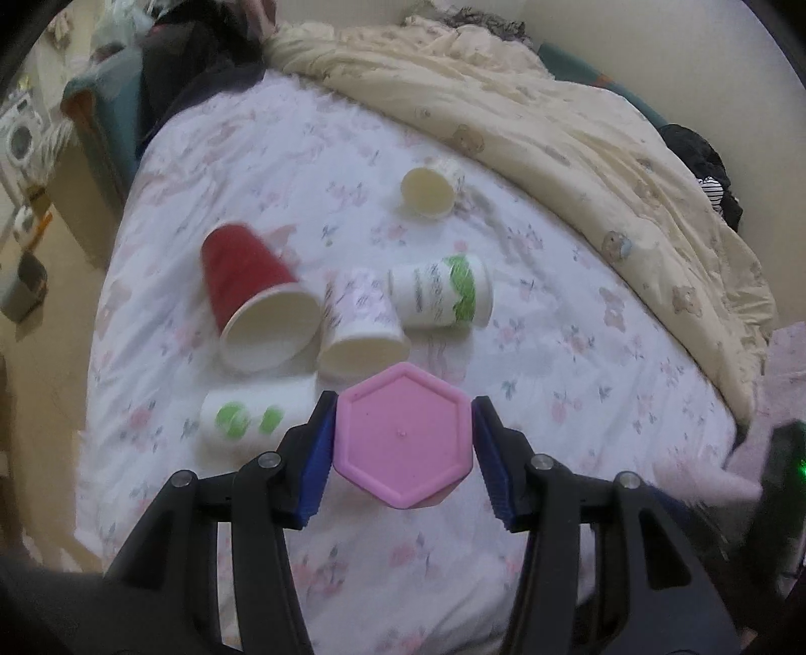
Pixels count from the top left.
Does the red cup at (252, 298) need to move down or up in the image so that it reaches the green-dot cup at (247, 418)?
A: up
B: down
B
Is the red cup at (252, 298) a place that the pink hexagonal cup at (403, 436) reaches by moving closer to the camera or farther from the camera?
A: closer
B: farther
B
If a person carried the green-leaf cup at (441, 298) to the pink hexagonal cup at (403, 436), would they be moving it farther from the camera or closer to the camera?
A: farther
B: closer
B
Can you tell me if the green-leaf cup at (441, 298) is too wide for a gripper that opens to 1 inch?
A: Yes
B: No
A
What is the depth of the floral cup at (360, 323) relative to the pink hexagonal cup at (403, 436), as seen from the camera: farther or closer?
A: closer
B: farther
B
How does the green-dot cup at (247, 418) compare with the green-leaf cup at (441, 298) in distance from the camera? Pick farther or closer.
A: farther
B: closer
B
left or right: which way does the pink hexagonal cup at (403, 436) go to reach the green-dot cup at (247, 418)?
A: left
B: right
A
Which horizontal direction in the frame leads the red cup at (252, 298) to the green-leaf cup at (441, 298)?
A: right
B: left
A
